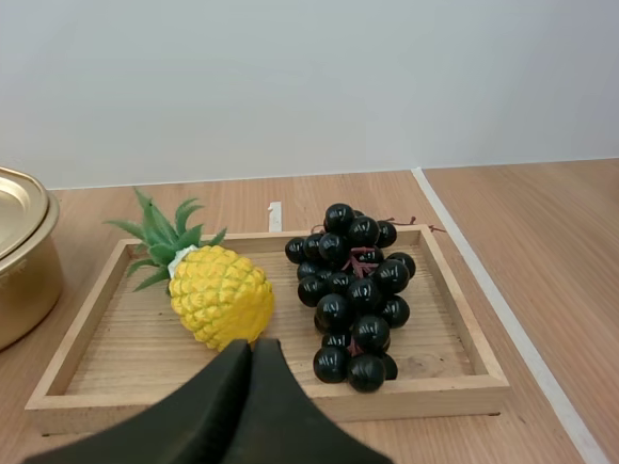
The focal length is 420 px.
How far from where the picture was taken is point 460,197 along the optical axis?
1.417ft

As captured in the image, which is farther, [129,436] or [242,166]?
[242,166]

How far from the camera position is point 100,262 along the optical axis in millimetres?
359

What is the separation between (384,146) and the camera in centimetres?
47.1

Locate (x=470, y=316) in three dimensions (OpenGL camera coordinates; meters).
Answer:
(0.102, -0.054, -0.264)

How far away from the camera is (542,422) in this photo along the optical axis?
227 millimetres

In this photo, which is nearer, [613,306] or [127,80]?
[613,306]

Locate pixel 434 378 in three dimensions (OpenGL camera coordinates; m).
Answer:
(0.068, -0.080, -0.225)

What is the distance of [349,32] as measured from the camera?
40.0cm

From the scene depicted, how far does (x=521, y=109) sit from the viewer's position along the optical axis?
17.94 inches

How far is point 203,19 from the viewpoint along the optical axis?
0.385m

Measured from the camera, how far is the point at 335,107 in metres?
0.441

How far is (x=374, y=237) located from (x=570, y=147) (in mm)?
351

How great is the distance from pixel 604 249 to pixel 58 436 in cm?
42.7

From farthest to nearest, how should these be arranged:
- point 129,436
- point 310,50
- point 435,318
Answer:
point 310,50 > point 435,318 > point 129,436

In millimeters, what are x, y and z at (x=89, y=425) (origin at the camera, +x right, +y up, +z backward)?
(-123, -108, -225)

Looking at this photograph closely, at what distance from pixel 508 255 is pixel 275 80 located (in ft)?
0.900

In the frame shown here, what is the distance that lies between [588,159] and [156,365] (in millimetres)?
519

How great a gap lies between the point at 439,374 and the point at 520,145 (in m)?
0.340

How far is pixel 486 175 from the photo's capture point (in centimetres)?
47.1

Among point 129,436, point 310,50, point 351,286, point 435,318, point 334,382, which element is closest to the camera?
point 129,436

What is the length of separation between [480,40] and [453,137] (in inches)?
3.96

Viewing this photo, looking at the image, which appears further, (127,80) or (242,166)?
(242,166)
